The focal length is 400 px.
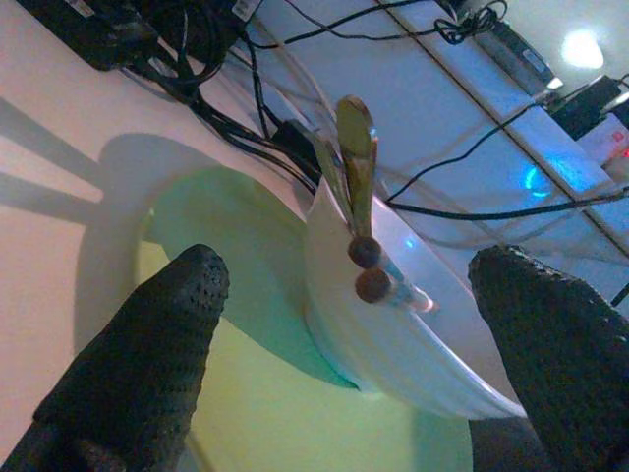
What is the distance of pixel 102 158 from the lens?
8.08 inches

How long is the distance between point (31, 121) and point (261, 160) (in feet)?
0.695

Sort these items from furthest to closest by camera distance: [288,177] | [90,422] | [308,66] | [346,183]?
[308,66]
[288,177]
[346,183]
[90,422]

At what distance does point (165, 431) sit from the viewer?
6.8cm

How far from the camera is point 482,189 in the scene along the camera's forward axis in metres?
0.461

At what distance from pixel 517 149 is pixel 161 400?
0.469 meters

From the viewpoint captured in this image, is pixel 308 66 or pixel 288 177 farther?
pixel 308 66

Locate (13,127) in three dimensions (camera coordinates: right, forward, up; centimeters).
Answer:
(-13.6, 17.5, 4.9)

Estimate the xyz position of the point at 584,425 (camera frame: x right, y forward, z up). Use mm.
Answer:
(42, 63, -30)

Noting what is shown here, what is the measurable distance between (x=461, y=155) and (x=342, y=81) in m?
0.169

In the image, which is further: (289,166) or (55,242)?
(289,166)

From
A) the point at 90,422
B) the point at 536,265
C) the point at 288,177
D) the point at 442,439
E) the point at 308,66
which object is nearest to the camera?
the point at 90,422

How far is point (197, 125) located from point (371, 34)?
0.846 feet

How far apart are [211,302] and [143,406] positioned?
32mm

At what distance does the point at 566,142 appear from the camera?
43.0cm

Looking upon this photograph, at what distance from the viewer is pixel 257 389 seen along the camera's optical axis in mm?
161

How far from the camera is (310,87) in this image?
49.7cm

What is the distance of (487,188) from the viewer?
459 millimetres

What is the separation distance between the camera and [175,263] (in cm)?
8.9

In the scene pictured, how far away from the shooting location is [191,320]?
0.079 meters

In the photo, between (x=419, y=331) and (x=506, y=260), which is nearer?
(x=506, y=260)

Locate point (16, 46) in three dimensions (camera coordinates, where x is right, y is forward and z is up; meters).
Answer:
(-0.168, 0.220, 0.106)

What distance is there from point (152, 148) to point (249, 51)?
0.989 ft
